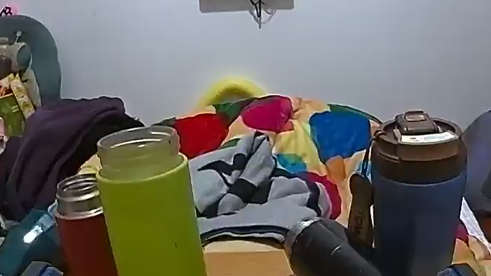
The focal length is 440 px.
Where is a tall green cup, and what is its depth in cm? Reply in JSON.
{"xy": [143, 179], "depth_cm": 26.0}
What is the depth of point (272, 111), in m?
1.079
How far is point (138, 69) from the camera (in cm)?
206.1
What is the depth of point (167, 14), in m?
1.961
